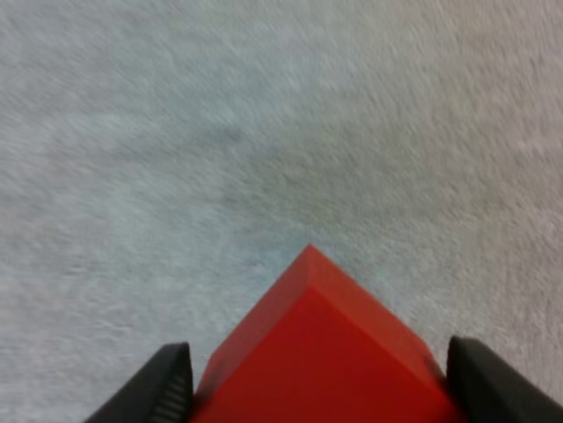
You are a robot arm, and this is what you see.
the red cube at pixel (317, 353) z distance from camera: 10.0 cm
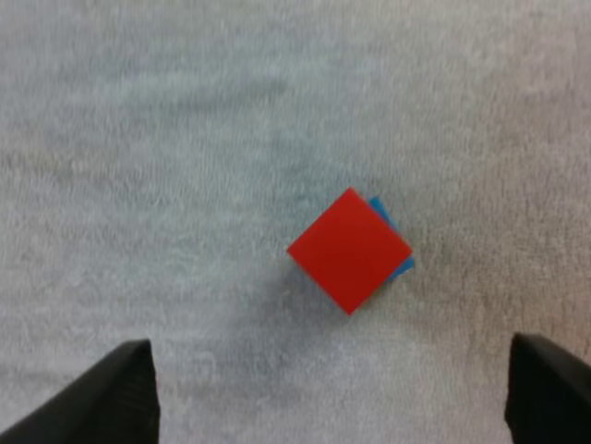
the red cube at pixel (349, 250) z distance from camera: 23.9 cm
